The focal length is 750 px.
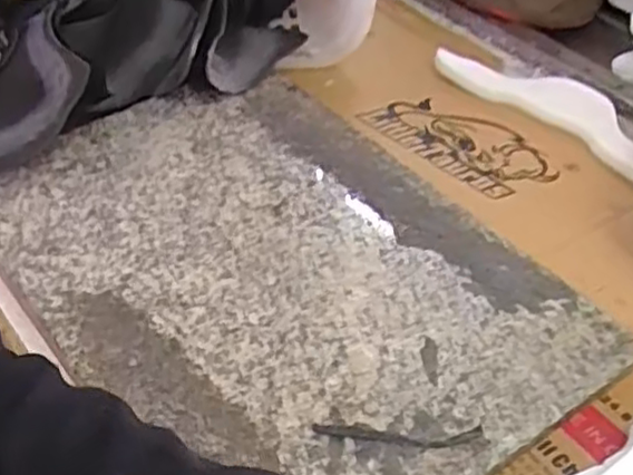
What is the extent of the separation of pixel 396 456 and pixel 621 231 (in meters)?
0.290

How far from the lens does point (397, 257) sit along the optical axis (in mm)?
528

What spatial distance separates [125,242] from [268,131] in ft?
0.548

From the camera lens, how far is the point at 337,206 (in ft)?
1.841

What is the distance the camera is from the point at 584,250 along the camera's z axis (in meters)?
0.591

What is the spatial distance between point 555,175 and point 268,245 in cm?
26.4

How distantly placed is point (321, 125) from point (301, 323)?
21.1 centimetres

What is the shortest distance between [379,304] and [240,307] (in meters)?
0.090

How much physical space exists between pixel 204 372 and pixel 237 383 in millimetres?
21

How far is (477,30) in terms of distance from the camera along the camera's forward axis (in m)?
0.818

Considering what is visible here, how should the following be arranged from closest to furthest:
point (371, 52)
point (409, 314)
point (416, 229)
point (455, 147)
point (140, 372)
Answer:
1. point (140, 372)
2. point (409, 314)
3. point (416, 229)
4. point (455, 147)
5. point (371, 52)

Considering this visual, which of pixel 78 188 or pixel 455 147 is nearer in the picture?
pixel 78 188

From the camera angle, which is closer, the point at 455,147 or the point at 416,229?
the point at 416,229

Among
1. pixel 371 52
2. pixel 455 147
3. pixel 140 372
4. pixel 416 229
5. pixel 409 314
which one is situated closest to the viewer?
pixel 140 372

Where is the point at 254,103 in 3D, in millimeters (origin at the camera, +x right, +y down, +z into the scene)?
(-54, -112, 642)

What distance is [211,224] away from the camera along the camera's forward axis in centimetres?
53.2

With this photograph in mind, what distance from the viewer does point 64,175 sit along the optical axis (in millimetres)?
557

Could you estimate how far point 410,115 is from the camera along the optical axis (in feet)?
2.274

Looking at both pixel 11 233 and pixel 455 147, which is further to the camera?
pixel 455 147

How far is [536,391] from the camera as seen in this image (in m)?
0.458

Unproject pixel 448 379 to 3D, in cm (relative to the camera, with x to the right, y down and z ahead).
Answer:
(7.7, 8.5, 45.5)

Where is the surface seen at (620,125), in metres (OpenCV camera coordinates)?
(0.253, -0.092, 0.701)

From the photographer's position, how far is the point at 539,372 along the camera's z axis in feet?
1.536
